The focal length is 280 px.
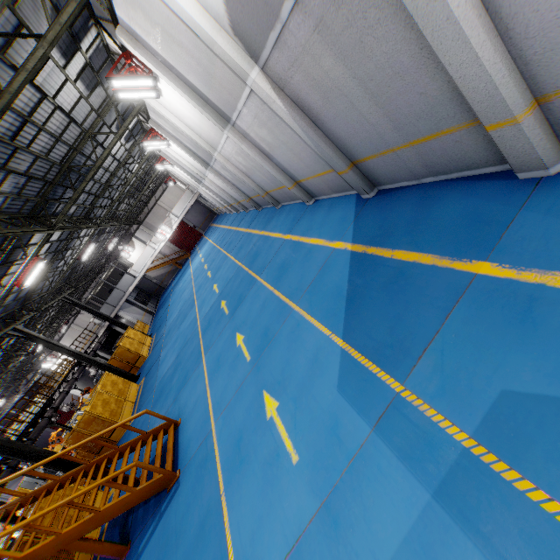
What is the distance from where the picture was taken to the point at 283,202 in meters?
14.4

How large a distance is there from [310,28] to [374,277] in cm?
436

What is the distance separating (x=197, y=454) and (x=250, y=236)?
11791 mm

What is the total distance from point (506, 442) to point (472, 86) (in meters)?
4.06

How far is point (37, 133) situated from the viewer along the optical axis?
9.95m

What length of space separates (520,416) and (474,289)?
1.66m

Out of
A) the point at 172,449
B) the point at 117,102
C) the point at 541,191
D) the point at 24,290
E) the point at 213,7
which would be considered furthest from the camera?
the point at 24,290

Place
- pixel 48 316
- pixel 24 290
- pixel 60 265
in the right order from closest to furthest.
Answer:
pixel 24 290, pixel 60 265, pixel 48 316

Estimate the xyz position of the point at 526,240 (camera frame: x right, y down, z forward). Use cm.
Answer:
(322, -52, 366)

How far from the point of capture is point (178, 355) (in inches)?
581

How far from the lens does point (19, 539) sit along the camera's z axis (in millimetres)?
7207

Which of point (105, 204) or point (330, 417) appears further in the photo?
point (105, 204)

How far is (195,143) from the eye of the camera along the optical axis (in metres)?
14.5

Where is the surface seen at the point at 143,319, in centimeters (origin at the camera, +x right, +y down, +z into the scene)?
(-1651, 480, 3375)

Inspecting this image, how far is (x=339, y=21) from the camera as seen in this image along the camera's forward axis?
159 inches

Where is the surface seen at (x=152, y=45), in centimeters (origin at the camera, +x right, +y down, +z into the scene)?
(-364, -673, 802)

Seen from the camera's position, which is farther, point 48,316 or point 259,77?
point 48,316

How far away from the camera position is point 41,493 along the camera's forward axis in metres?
8.53

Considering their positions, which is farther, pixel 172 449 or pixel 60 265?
pixel 60 265

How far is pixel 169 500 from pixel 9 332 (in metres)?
16.6

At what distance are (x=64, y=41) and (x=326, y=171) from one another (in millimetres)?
8881

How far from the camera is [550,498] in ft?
7.63

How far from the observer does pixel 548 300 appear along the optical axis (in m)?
3.10
